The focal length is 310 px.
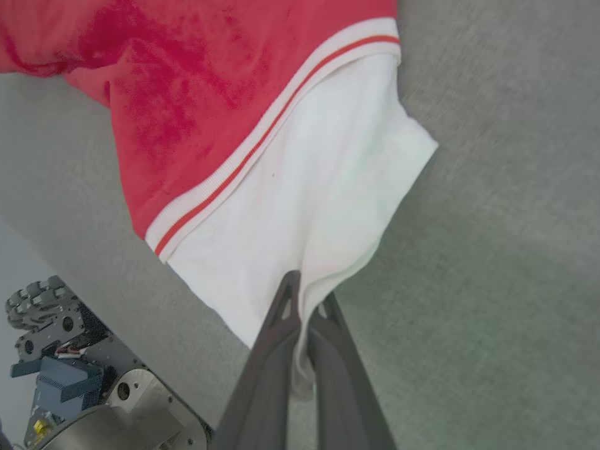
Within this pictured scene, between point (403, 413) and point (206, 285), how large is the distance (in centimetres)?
11.9

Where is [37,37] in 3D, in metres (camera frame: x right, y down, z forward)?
(-0.180, -0.128, 0.199)

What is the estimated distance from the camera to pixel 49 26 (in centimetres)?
19.4

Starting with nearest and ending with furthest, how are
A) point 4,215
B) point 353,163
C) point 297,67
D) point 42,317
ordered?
point 353,163, point 297,67, point 4,215, point 42,317

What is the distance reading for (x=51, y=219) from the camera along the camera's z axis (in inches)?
9.71

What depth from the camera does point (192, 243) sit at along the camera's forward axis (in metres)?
0.171

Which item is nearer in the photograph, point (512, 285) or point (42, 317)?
point (512, 285)

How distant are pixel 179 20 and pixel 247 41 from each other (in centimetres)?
5.0

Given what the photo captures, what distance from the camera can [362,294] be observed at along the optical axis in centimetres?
16.1

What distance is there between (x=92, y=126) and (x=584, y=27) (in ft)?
1.013

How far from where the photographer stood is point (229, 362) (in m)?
0.185

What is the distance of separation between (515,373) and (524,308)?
30 millimetres

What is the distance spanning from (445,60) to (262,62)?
96 millimetres

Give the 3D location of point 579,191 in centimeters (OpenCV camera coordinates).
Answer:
(12.7, -1.5, 13.8)

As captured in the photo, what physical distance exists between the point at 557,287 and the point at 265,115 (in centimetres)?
16.1

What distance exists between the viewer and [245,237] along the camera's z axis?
0.161m

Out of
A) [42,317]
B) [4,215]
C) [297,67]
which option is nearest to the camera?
[297,67]

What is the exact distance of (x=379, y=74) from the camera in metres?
0.139

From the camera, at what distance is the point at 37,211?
254 mm

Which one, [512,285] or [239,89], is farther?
[239,89]

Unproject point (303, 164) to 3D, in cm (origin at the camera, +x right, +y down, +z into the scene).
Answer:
(0.1, -2.9, 14.5)

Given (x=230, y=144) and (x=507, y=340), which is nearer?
(x=507, y=340)

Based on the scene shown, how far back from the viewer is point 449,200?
0.153m
